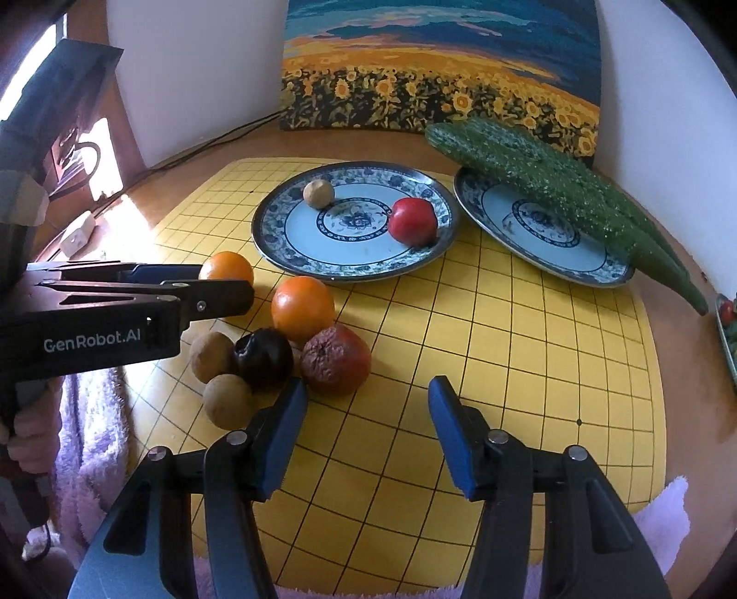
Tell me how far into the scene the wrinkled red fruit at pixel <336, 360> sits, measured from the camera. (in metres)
around 0.106 metres
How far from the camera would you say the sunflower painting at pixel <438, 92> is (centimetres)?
around 29.2 centimetres
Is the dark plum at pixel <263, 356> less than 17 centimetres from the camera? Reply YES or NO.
YES
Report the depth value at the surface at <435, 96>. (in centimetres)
around 29.7 centimetres
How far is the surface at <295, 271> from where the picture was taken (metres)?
around 0.151 metres
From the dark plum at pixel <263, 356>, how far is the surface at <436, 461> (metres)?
around 0.085 metres
